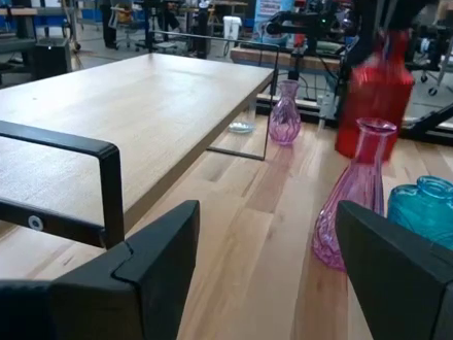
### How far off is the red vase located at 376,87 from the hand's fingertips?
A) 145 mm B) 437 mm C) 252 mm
C

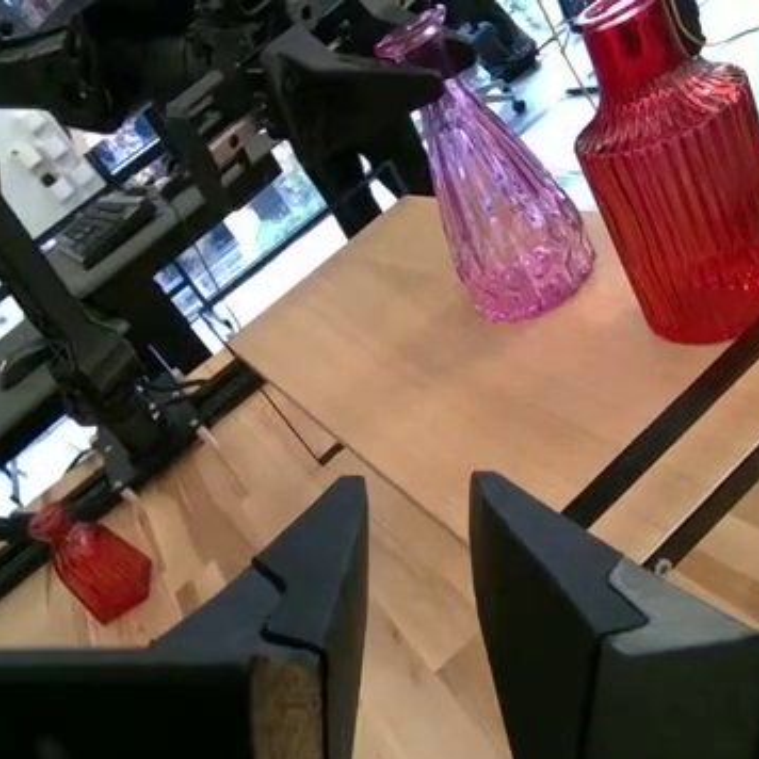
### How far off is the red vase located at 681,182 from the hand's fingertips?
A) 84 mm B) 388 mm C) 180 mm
C

